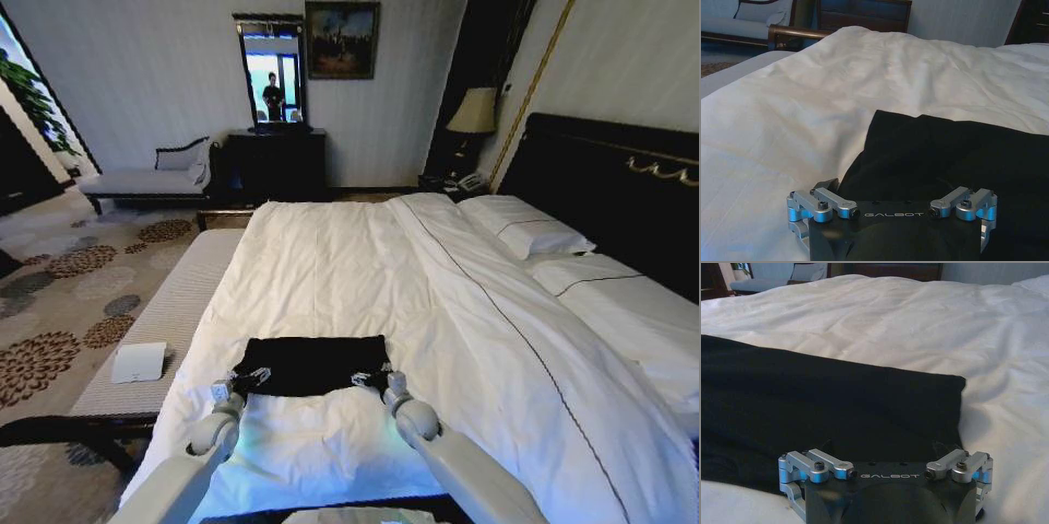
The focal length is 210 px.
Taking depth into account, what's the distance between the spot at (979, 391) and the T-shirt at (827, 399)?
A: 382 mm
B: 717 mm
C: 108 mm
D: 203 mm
D: 203 mm
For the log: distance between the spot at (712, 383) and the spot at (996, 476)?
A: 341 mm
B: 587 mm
A: 341 mm
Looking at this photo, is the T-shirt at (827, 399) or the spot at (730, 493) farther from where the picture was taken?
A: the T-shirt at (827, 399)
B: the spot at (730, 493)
A: the T-shirt at (827, 399)
